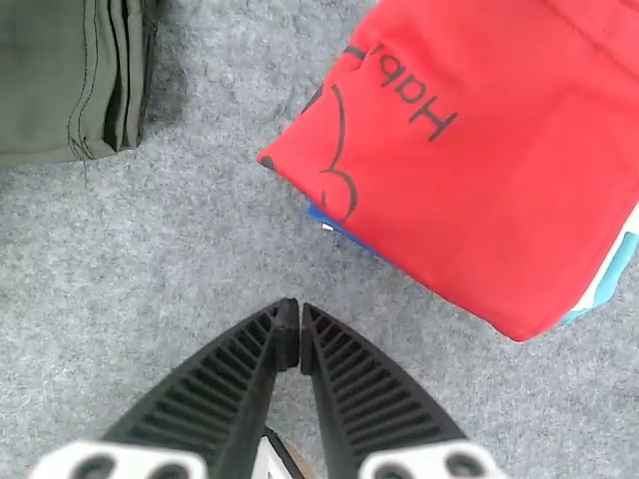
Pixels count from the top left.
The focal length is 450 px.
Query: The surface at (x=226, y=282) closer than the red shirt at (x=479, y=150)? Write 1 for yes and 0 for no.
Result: 0
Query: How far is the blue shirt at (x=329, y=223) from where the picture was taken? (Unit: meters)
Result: The blue shirt at (x=329, y=223) sits about 0.221 m away.
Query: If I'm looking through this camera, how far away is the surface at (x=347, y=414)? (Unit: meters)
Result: Maybe 0.090 m.
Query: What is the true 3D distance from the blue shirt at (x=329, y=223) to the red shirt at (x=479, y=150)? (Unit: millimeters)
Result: That's roughly 77 mm.
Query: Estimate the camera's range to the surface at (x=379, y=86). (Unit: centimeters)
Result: It's 21.4 cm away.
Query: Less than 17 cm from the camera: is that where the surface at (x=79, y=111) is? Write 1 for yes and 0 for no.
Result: 0
